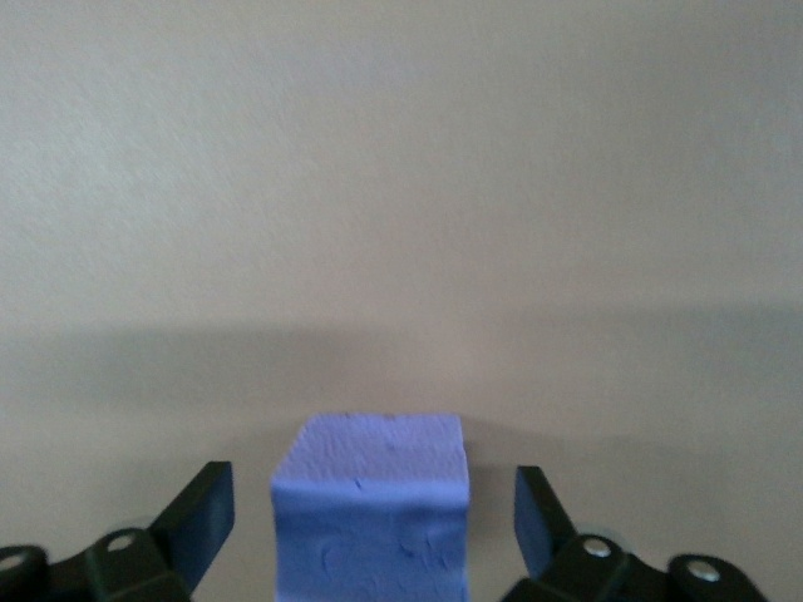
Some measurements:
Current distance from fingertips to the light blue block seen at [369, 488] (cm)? ~4.0 centimeters
